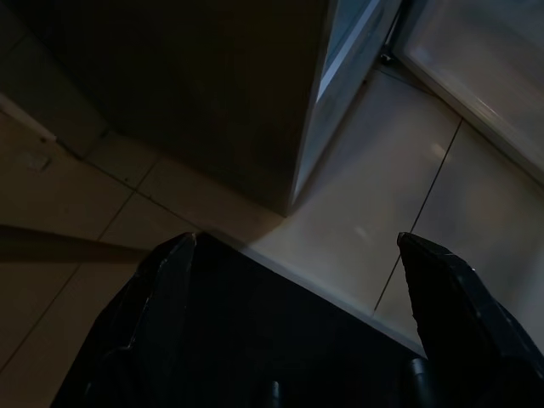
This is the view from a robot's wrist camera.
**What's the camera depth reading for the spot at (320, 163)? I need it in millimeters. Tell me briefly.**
Depth: 783mm.

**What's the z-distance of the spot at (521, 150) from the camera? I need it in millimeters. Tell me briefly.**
I'd estimate 785mm.

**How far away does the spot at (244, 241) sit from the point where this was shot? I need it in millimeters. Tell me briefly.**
The depth is 720mm.

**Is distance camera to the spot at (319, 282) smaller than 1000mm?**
Yes.

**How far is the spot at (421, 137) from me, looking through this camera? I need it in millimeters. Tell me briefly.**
About 818mm.

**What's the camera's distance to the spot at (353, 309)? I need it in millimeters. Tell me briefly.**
Somewhere near 671mm.

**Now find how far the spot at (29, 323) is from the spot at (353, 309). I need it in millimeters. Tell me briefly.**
Just about 648mm.

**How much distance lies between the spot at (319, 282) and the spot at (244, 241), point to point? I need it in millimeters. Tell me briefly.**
About 176mm, straight-line.

